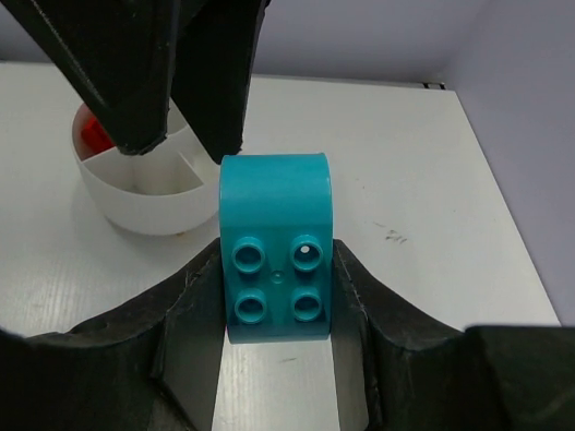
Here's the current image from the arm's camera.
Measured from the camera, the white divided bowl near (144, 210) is 368 mm away.
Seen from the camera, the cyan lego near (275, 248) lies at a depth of 124 mm.
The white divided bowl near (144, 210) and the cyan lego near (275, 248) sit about 272 mm from each other.
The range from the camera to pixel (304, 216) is 122 mm.
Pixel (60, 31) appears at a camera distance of 105 mm.
